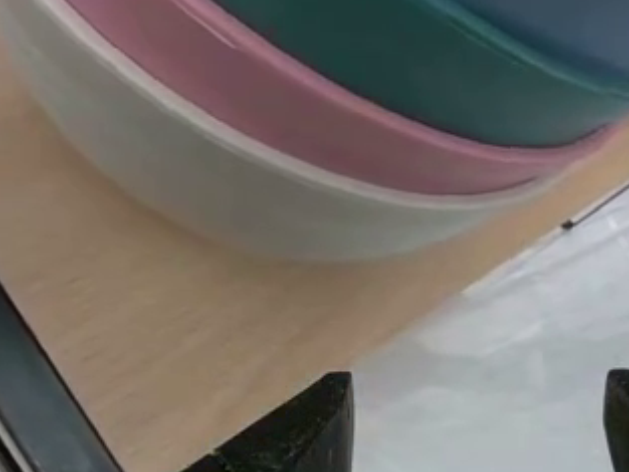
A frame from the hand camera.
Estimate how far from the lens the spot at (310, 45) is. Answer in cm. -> 9.0 cm
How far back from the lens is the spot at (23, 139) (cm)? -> 16.5 cm
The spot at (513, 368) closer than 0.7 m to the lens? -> Yep
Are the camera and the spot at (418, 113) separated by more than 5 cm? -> Yep
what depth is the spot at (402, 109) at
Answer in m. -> 0.096 m
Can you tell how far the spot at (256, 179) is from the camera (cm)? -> 11.1 cm
